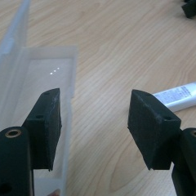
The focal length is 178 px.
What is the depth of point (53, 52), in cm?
25.0
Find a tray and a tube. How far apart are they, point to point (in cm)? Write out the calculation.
Tray: pixel (45, 73), depth ≈ 24.0 cm
Tube: pixel (192, 93), depth ≈ 17.9 cm
Difference across the image ≈ 16.3 cm
Depth difference = 24.0 - 17.9 = 6.1 cm
Distance = sqrt(difference across the image^2 + depth difference^2) = sqrt(16.3^2 + 6.1^2) = 17.4 cm
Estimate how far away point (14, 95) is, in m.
0.222
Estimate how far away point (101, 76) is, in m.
0.230
